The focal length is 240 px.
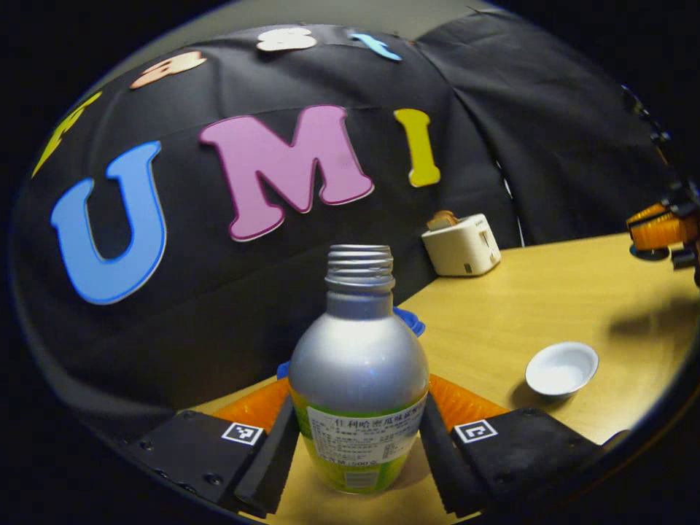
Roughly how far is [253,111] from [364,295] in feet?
1.81

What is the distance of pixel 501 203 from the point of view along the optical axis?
74.2 cm

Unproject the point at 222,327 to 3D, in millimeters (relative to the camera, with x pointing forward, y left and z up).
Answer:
(394, 251, -142)

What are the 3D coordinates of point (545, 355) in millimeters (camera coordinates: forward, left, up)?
(150, -189, -103)

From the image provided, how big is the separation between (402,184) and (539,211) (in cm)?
59.8

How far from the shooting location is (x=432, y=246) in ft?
2.03

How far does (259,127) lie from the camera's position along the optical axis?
401 mm

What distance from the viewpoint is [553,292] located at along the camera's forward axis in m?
0.29

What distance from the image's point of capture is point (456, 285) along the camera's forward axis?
0.56 m

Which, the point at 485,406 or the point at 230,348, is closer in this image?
the point at 485,406

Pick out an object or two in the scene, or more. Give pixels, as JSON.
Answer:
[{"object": "teacup", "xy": [561, 368]}, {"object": "uncapped silver water bottle", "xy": [359, 364]}]

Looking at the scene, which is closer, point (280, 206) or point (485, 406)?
point (485, 406)

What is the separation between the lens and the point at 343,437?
6.9 centimetres

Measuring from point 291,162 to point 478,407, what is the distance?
505 millimetres

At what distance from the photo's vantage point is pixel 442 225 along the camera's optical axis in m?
0.59

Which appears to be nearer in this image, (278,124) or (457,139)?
(278,124)

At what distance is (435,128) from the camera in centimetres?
63.4

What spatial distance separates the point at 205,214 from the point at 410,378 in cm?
44.3
